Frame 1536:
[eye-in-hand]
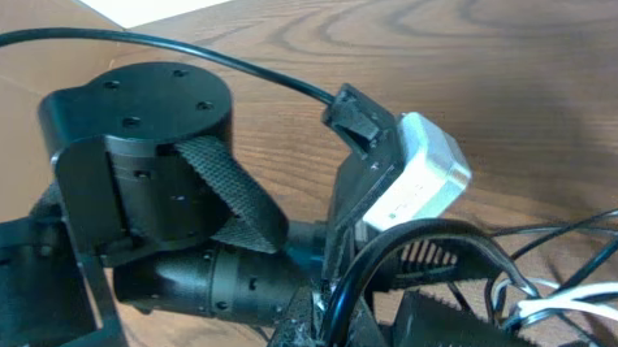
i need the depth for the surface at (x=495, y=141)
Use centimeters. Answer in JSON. {"value_cm": 42.0}
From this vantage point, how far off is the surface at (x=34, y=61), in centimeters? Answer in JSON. {"value_cm": 86.1}
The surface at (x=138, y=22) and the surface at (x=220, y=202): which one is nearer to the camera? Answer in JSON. {"value": "surface at (x=220, y=202)"}
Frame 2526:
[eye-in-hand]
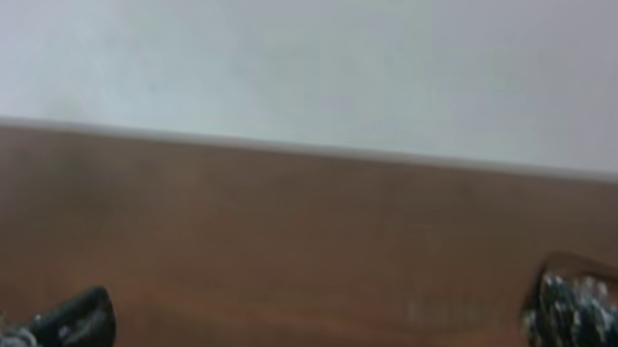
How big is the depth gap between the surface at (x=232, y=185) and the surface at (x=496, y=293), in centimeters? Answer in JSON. {"value_cm": 16.3}
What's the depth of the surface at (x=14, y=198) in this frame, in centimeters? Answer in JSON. {"value_cm": 50.2}
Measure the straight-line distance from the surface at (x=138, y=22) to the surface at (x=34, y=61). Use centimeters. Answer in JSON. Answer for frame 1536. {"value_cm": 22.6}
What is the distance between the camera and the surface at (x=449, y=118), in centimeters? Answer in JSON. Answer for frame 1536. {"value_cm": 45.5}
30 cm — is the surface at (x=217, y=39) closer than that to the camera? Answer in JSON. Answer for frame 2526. {"value": false}
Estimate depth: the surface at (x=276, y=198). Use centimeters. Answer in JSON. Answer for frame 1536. {"value_cm": 56.3}
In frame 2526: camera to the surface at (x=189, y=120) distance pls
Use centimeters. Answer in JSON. {"value_cm": 66.6}
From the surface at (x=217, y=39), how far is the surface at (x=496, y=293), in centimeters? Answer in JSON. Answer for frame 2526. {"value_cm": 47.7}
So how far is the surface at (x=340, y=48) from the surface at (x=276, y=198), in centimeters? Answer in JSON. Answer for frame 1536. {"value_cm": 22.1}
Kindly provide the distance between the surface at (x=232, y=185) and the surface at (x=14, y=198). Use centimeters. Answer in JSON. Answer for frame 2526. {"value_cm": 25.4}
